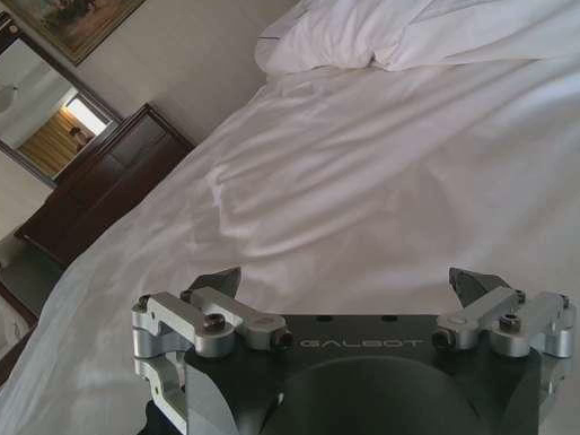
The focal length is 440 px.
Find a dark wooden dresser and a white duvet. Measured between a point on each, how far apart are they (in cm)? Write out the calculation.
Dark wooden dresser: pixel (105, 183), depth: about 287.7 cm
White duvet: pixel (521, 149), depth: about 29.9 cm
Offset across the image: about 157.0 cm
Depth offset = 287.7 - 29.9 = 257.8 cm
Straight-line distance = sqrt(offset across the image^2 + depth offset^2) = sqrt(157.0^2 + 257.8^2) = 301.8 cm
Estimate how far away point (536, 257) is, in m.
0.236
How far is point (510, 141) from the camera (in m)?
0.314
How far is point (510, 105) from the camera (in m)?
0.338
